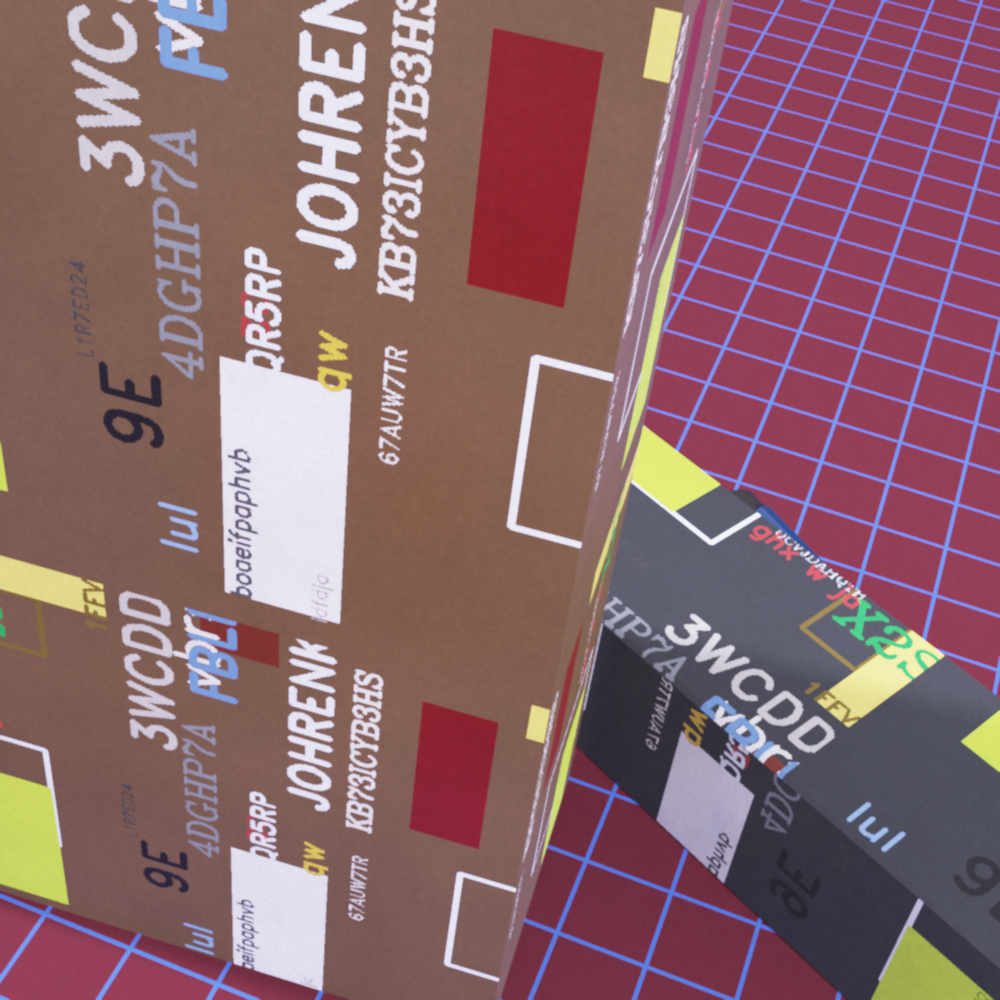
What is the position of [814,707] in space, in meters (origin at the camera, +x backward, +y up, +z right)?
(-0.272, -0.035, 0.053)

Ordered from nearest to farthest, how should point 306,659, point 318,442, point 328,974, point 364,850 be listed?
point 318,442
point 306,659
point 364,850
point 328,974

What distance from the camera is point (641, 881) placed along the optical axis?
0.285 m

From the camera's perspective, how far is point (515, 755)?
21.0 centimetres

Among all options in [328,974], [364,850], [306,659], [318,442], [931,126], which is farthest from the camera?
[931,126]

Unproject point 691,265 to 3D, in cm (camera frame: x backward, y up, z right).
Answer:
(-43.0, 6.3, 5.1)

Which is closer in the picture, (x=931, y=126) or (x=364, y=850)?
(x=364, y=850)

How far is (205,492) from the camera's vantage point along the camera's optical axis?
193 millimetres

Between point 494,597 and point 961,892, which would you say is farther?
point 961,892

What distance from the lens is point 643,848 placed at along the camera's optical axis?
290 millimetres

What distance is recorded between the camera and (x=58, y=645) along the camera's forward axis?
22.1 centimetres

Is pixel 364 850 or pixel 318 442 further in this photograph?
pixel 364 850

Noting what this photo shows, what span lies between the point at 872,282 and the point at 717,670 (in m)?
0.191

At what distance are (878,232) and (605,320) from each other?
0.312 metres

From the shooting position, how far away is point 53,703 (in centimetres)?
23.0

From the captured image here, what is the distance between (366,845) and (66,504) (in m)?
0.068

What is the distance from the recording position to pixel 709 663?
276 mm

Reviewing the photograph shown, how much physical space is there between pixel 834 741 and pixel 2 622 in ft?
0.441

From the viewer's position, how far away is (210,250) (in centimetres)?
16.9

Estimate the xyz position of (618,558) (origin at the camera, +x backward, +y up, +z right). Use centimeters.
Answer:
(-29.3, -1.1, 2.2)

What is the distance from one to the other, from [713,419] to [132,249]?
23.0 centimetres

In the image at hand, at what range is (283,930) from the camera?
0.832ft

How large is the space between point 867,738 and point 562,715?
0.065 meters
